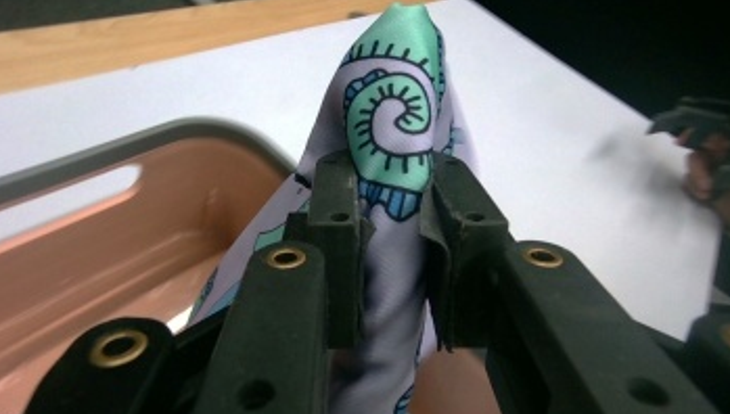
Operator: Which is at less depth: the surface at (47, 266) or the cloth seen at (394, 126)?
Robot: the cloth seen at (394, 126)
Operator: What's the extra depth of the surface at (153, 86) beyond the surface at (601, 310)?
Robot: roughly 309 millimetres
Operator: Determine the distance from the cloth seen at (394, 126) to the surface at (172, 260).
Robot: roughly 219 millimetres
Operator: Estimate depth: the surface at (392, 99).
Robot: roughly 99 millimetres
